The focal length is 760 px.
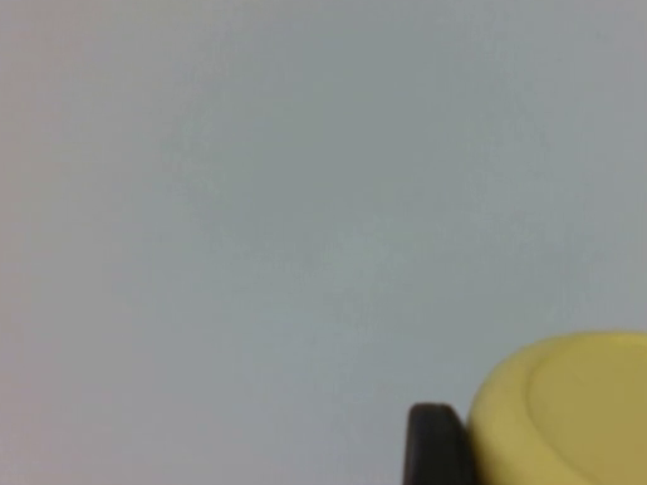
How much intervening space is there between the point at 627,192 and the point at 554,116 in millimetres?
39

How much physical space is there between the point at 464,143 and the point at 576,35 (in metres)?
0.053

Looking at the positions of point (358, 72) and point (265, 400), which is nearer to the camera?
point (358, 72)

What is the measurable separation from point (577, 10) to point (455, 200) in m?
0.078

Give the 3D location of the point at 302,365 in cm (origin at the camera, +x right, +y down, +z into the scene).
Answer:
(-0.9, 5.0, 30.6)

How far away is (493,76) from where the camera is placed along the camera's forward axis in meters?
0.273

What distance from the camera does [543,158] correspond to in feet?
0.910

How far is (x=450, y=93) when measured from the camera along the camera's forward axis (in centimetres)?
27.5

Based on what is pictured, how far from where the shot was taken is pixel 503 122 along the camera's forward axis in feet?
0.905

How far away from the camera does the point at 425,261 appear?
0.951ft

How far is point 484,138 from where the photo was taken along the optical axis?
0.278 meters

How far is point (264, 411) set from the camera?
31.4cm

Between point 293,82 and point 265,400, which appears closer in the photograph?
point 293,82

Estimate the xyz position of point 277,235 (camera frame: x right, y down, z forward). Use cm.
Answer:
(-1.8, -0.3, 29.3)

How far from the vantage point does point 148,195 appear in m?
0.294

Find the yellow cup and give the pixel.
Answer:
(630, 424)
